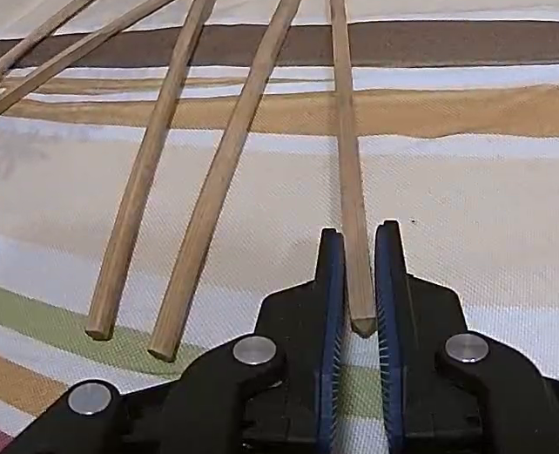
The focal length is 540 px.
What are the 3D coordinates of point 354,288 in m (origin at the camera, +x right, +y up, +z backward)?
(0.017, -0.015, -0.125)

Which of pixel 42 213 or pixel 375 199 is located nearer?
pixel 375 199

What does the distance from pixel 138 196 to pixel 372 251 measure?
7.4 centimetres

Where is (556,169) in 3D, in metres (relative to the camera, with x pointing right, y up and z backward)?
(0.077, 0.014, -0.134)

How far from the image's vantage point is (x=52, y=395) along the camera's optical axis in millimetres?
127

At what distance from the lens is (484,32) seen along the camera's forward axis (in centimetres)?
18.0

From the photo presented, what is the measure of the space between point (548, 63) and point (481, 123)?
40 mm

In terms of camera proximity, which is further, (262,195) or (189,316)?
(262,195)

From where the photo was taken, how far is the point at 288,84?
0.185 metres

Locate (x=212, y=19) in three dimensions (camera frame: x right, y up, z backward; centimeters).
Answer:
(-3.2, 9.2, -22.9)

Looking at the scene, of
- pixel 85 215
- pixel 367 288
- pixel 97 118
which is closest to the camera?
pixel 367 288

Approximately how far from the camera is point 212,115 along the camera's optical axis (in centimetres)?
18.3

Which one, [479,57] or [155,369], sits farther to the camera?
[479,57]

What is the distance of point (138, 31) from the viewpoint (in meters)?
0.239

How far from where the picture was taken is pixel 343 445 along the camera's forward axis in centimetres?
10.6

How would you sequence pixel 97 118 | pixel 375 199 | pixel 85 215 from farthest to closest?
pixel 97 118, pixel 85 215, pixel 375 199

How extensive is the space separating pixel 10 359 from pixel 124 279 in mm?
43

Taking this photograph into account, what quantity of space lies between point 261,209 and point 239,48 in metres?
0.087

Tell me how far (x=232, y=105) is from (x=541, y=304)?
0.399 ft

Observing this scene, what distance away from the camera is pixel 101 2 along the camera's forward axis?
0.273m

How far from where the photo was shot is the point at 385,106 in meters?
0.166

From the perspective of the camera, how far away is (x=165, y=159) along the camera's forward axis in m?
0.174

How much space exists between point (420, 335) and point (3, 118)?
0.207 metres
